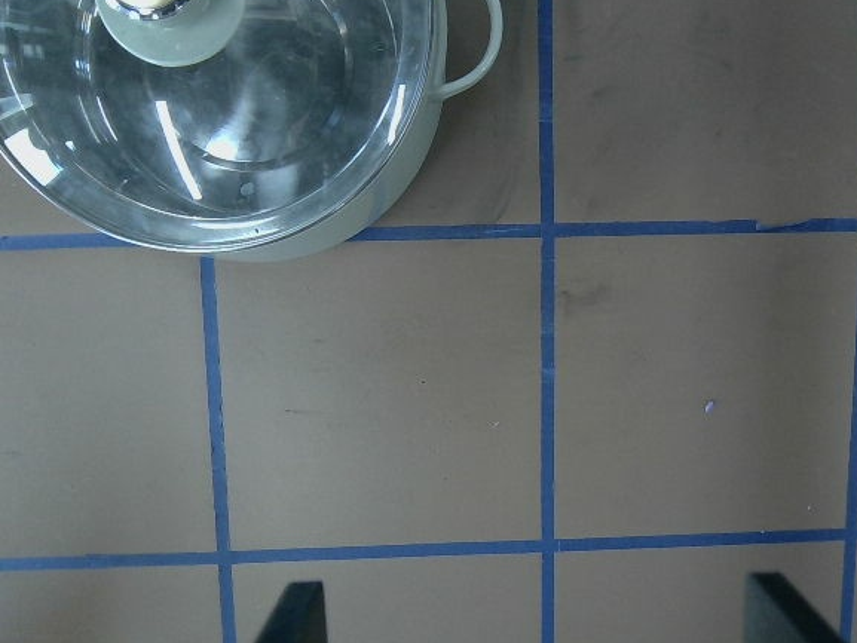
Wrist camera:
offset from gripper axis to the lid located at (180, 143) (meters; count left and down as positive): (0.176, -0.144)
fingertip approach distance the lid located at (180, 143) (meters): 0.230
